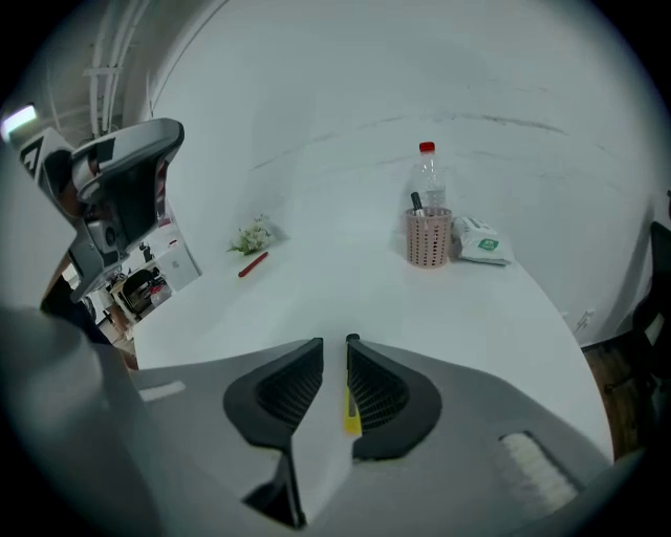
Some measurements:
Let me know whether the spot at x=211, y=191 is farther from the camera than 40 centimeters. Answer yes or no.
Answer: yes
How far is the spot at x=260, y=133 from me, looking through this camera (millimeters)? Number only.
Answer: 429
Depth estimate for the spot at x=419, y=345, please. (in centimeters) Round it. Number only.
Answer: 15
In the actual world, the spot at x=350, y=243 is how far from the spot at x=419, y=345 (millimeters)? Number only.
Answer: 322
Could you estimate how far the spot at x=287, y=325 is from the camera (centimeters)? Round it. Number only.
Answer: 22
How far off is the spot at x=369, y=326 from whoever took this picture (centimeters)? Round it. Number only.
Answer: 19
